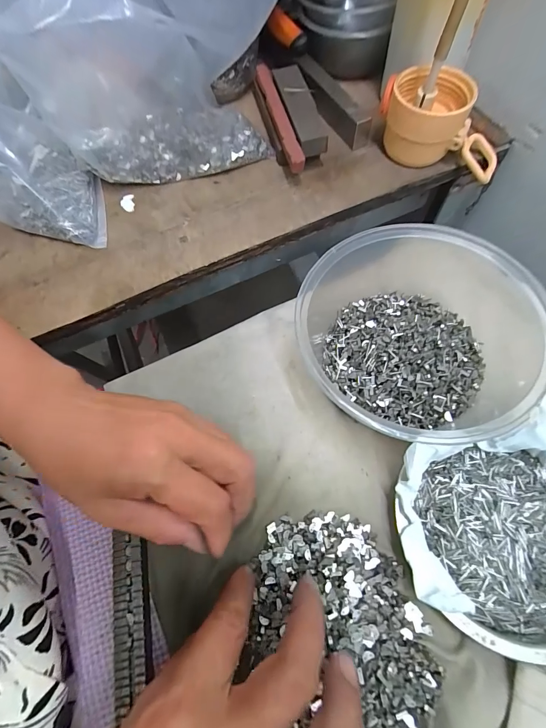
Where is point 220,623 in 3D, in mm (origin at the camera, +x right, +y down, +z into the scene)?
(-25, 122, 157)

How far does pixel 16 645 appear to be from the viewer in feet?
0.520

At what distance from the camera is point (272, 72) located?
1.052 ft

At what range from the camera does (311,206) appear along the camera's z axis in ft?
0.958

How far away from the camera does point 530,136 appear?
0.289m

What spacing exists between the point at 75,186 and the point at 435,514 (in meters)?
0.392

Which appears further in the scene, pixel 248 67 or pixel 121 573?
pixel 248 67

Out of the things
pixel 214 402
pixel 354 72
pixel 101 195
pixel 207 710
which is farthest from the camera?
pixel 354 72

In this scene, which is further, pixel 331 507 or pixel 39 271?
pixel 39 271

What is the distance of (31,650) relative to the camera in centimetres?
16.0

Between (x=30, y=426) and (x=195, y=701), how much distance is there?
14.1 cm

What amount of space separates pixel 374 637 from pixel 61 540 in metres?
0.203

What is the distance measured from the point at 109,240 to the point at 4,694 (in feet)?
0.960

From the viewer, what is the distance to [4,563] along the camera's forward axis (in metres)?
0.159

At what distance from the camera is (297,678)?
0.128 meters

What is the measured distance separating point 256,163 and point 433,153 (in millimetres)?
155

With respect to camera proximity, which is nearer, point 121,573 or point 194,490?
point 194,490

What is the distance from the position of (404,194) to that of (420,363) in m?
0.172

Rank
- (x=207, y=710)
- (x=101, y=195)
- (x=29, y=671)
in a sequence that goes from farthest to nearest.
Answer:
(x=101, y=195)
(x=29, y=671)
(x=207, y=710)

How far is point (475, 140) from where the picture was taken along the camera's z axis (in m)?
0.289

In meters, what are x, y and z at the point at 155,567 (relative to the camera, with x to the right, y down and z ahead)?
(-0.072, 0.125, 0.205)

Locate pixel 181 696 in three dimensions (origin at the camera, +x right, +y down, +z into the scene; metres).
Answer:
(-0.036, 0.130, 0.131)

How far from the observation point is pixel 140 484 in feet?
0.488
